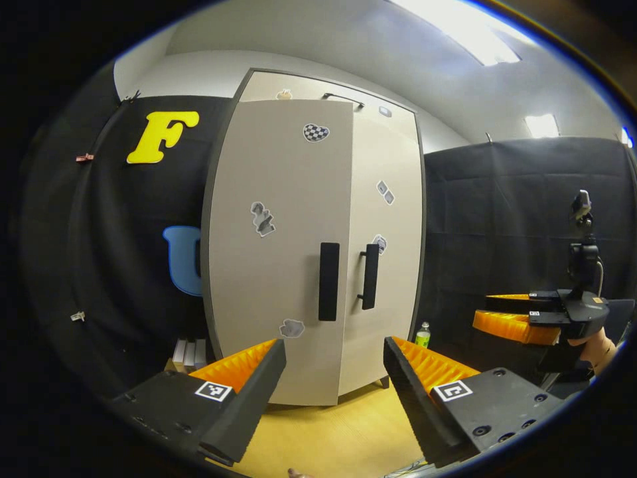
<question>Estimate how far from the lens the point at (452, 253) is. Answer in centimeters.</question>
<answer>105.8 cm</answer>
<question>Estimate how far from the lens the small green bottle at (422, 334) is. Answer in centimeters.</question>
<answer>77.9 cm</answer>
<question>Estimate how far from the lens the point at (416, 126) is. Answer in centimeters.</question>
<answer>56.8 cm</answer>
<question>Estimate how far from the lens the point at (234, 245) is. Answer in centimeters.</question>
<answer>31.8 cm</answer>
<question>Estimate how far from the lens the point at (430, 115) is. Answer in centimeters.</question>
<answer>180.9 cm</answer>
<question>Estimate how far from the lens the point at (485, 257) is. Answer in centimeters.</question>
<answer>87.3 cm</answer>
